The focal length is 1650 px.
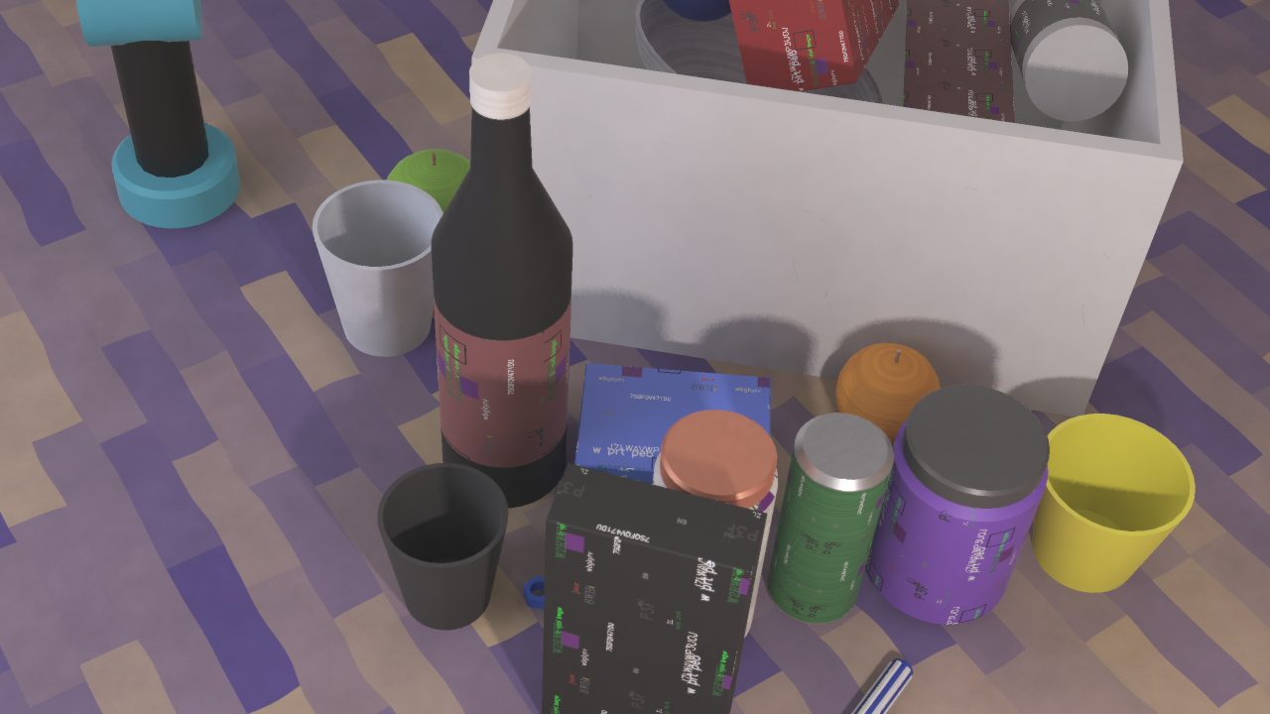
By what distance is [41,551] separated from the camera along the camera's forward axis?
958 mm

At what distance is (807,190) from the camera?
3.171 feet

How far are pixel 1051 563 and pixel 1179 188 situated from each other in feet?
1.27

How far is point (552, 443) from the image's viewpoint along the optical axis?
973 millimetres

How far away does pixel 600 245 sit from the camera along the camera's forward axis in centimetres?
102.7

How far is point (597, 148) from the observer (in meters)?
0.97

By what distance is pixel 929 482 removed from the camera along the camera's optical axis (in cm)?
87.7

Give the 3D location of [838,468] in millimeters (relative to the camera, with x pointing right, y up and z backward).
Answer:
(106, -58, -859)

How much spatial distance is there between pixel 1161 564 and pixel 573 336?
39.6 cm

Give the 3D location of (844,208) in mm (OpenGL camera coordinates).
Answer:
(124, 87, -972)

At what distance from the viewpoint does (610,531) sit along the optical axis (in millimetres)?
766

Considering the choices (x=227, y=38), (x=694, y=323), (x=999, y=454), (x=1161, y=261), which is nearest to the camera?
(x=999, y=454)

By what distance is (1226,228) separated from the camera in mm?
1200

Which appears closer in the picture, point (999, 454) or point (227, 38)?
point (999, 454)

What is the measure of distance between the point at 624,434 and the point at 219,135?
0.39m

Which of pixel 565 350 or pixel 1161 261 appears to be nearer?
pixel 565 350

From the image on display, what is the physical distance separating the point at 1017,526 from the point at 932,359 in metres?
0.19
